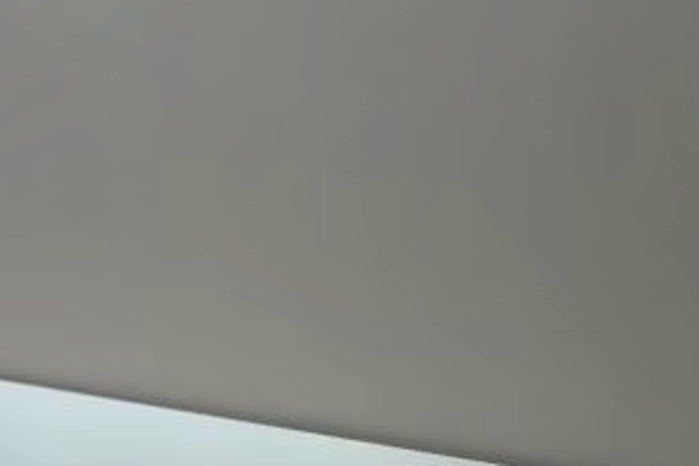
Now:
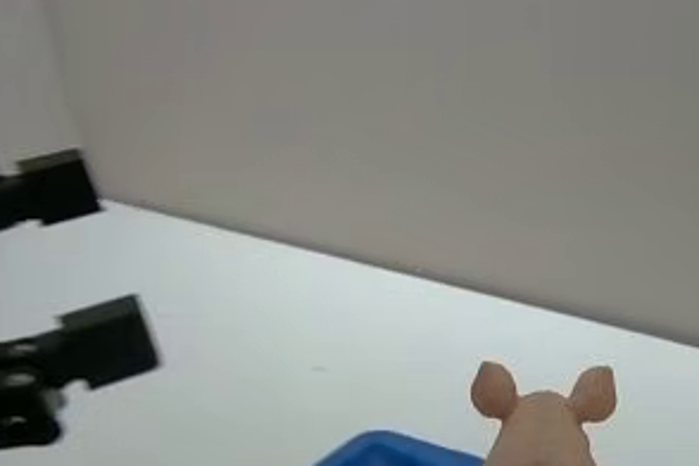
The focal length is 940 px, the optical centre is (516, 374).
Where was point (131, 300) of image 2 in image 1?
out of view
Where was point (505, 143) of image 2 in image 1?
[180, 260]
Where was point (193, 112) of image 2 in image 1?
out of view
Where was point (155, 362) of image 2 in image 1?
out of view
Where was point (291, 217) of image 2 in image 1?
out of view
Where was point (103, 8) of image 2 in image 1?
out of view
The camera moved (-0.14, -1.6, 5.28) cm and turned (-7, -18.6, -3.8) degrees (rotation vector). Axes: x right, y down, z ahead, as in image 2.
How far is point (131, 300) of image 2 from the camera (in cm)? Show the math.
Match in image 1: out of view, so can't triangulate
Estimated depth ≈ 22.2 cm
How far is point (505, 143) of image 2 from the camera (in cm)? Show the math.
Match in image 1: (180, 260)
Lens distortion: small
With the camera's turn undone = (180, 260) rotated by (7, 18.6, 3.8) degrees = (506, 139)
Shift in y = 139 - 143 = -4 px, too small to triangulate
Estimated depth ≈ 59.4 cm
